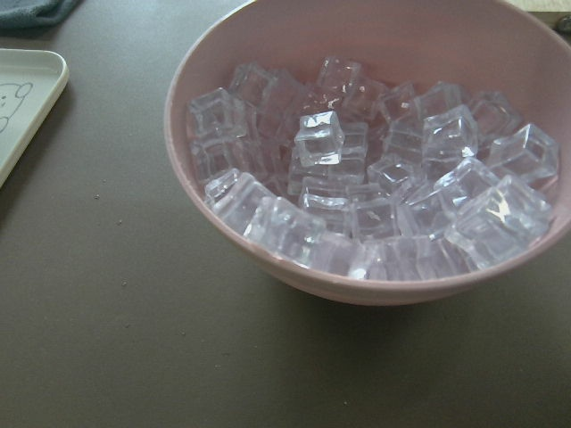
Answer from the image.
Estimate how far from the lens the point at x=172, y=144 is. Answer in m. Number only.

0.182

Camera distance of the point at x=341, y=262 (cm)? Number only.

16.7

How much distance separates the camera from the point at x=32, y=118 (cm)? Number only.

32.1

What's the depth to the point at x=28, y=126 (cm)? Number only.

31.7

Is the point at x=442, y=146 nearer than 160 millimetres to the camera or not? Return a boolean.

False

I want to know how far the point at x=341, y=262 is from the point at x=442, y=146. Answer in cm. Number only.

10.2

